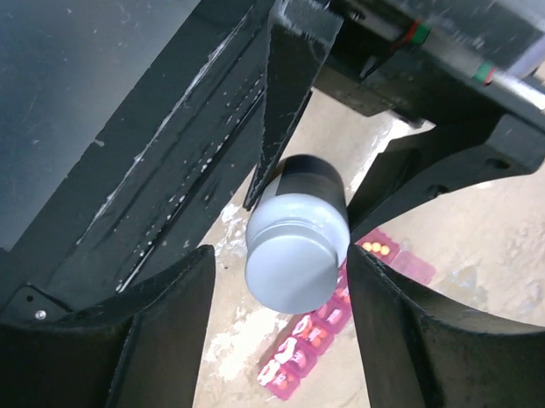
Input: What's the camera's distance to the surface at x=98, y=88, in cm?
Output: 36.4 centimetres
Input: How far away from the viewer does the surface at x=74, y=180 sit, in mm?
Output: 360 millimetres
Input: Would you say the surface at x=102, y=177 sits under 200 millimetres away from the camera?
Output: No
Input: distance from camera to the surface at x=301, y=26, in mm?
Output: 102 millimetres
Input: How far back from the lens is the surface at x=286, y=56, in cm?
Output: 11.7 centimetres
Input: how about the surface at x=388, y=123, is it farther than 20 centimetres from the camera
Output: Yes
